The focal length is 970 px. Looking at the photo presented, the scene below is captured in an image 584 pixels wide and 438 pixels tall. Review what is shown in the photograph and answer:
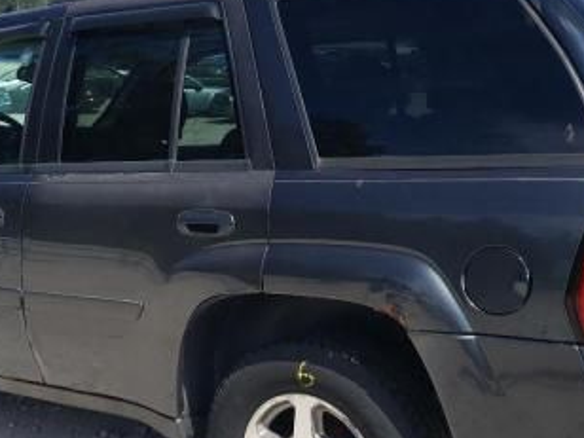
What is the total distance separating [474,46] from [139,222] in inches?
48.8

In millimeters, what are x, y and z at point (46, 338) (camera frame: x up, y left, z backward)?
(-447, 920, -3567)

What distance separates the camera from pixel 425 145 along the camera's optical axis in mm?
2832

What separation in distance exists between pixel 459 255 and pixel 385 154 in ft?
1.31

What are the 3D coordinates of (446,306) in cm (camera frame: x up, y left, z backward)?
(-24, -43, -270)

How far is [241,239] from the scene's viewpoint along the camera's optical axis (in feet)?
9.94

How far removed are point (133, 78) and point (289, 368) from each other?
1.22m

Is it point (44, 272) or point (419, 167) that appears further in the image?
point (44, 272)

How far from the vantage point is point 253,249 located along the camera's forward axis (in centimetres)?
300

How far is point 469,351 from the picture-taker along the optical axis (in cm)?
268

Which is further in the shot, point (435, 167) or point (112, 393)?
point (112, 393)

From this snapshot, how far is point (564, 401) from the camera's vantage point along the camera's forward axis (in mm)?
2617

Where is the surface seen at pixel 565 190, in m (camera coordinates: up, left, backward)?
(0.07, -0.72, -2.58)

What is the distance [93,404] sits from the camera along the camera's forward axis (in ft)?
11.7

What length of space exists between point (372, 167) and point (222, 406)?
0.95 meters

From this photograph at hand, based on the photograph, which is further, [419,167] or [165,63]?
[165,63]

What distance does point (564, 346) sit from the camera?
258 cm

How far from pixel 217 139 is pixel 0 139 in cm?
108

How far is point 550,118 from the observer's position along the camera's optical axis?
2667 millimetres

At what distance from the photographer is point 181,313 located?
319 centimetres

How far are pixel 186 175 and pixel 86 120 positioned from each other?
22.9 inches
